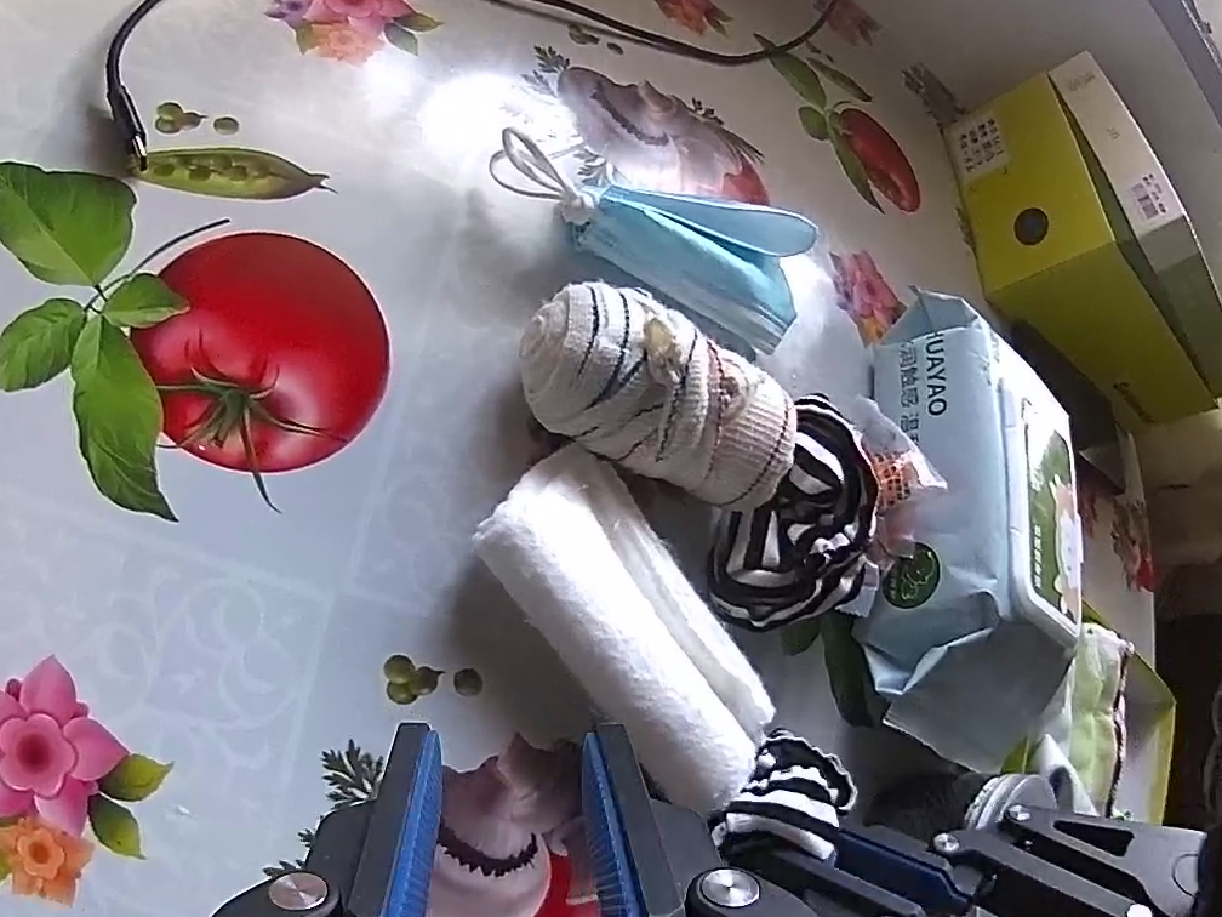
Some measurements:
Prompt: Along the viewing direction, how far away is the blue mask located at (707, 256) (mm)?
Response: 215 mm

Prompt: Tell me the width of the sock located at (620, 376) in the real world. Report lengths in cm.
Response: 4.2 cm

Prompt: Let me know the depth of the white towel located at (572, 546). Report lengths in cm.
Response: 18.4 cm

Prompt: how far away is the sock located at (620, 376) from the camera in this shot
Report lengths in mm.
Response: 181 mm

